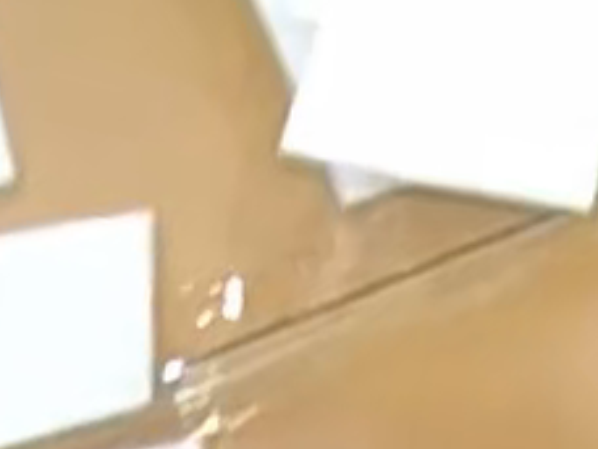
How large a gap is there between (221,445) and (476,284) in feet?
0.241

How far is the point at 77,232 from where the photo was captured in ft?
1.650

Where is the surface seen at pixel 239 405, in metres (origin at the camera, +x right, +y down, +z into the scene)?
(-0.014, 0.043, 0.445)

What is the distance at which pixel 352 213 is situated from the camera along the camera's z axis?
1.609 feet

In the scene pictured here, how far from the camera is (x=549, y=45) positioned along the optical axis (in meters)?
0.490

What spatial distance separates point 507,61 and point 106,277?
118mm

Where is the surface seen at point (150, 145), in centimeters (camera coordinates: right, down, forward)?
(-4.1, -2.2, 52.6)

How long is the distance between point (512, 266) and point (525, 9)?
0.268 feet

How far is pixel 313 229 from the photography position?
0.489m

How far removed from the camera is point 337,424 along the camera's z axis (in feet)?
1.421

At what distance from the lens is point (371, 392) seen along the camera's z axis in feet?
1.438

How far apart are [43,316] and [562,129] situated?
140 mm

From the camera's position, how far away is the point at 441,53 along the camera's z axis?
1.595 feet

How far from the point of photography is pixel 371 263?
1.555 ft

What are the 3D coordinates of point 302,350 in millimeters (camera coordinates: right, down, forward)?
(1, 30, 454)

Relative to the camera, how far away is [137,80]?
1.794ft
